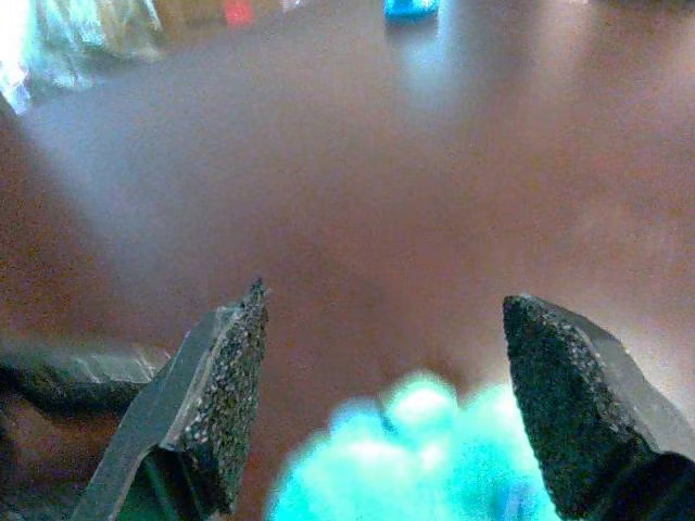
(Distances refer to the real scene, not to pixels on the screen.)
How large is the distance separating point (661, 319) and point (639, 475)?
0.11 metres

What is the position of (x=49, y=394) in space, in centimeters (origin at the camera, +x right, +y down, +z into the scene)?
(-8.2, 3.8, 12.1)

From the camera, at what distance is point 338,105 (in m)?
0.32

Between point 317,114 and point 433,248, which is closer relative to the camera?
point 433,248

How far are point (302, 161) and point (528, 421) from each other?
0.21 metres

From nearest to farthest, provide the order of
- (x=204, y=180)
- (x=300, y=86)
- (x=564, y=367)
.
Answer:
(x=564, y=367)
(x=204, y=180)
(x=300, y=86)

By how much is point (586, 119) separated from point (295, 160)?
182mm

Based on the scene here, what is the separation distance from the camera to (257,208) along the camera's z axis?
234mm

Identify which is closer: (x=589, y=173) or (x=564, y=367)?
(x=564, y=367)

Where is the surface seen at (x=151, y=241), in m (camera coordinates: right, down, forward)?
(-0.099, -0.007, 0.222)

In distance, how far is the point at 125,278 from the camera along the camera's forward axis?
8.00 inches

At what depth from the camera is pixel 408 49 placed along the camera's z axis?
400mm

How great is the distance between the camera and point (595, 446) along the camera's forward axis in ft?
0.23

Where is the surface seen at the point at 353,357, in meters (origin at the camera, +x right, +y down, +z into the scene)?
(0.002, 0.038, 0.162)

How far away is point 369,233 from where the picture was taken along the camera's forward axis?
210 mm

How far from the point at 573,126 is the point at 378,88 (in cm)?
14.3

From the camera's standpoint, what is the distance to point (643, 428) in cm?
6.5

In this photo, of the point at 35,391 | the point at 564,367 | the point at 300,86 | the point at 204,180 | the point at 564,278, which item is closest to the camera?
the point at 564,367

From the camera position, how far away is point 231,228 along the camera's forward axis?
0.23 meters

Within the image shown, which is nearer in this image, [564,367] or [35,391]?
[564,367]

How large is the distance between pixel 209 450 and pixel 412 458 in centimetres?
6.7

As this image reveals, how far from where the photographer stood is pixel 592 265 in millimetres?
180
